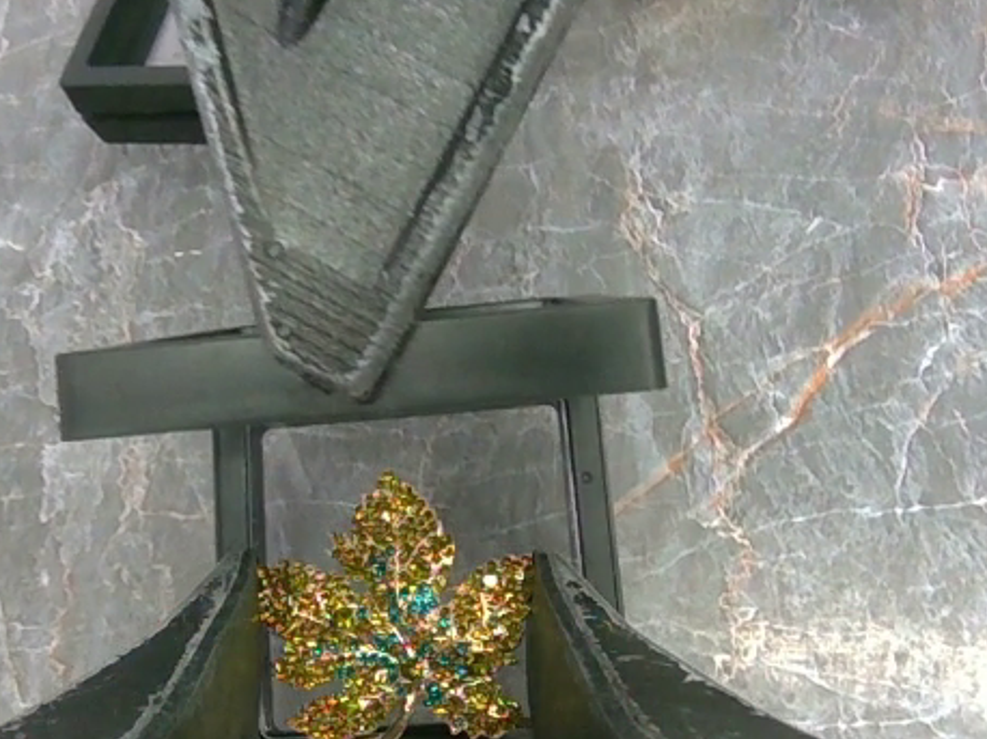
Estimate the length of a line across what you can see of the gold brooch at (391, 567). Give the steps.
True span ≈ 3.5 cm
Opposite edges: (377, 482), (415, 705)
Apparent span = √((415 − 377)² + (705 − 482)²) = 226 px
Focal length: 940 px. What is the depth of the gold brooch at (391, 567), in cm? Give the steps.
Distance = focal length × true span / apparent span = 940 × 3.5 / 226 = 14.6 cm
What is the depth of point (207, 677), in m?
0.095
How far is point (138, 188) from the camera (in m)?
0.250
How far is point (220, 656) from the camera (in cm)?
9.9
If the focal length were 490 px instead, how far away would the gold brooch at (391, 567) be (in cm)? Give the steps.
Distance = focal length × true span / apparent span = 490 × 3.5 / 226 = 7.6 cm
